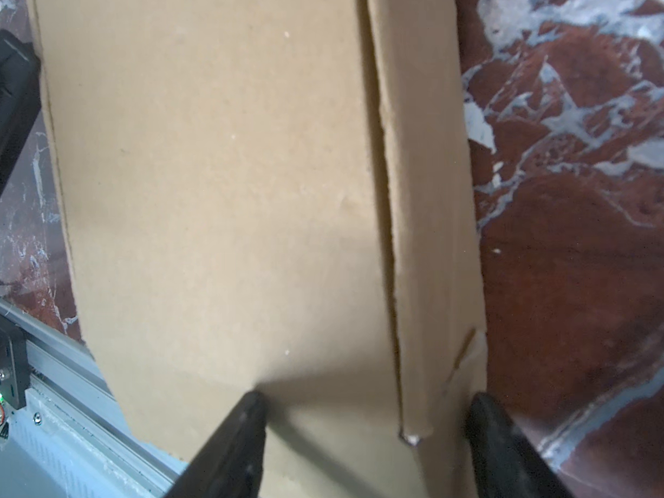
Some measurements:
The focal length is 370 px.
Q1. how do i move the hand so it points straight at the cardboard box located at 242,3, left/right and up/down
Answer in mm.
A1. left by 29 millimetres, up by 88 millimetres

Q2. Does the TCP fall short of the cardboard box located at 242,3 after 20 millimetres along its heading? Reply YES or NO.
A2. YES

